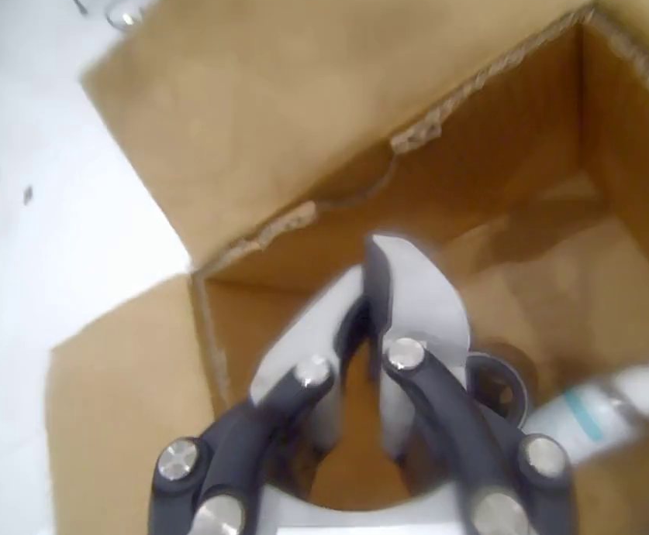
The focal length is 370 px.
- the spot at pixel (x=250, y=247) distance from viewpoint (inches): 8.3
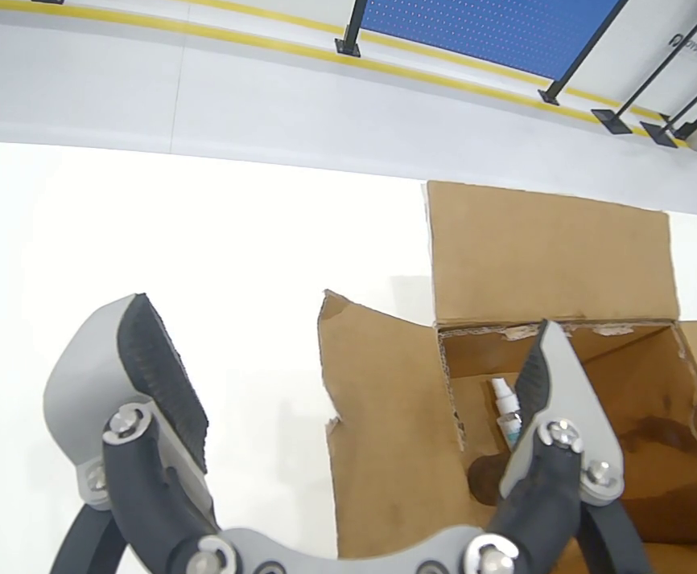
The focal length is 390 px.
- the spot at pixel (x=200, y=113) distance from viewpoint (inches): 66.6
